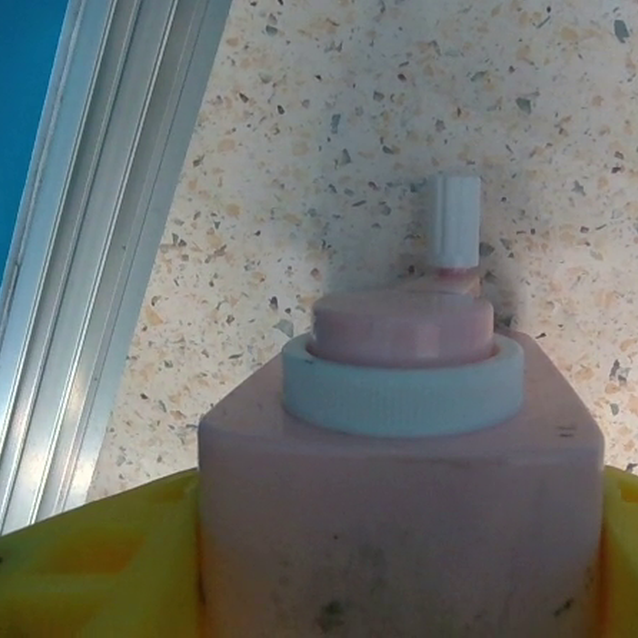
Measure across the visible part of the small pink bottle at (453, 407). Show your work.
Actual size ≈ 5.1 cm
Opposite edges: (215, 407), (584, 407)
Size in the image = 584 − 215 = 369 px
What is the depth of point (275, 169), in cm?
14.1
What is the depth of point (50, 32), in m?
0.148
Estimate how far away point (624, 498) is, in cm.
7.8
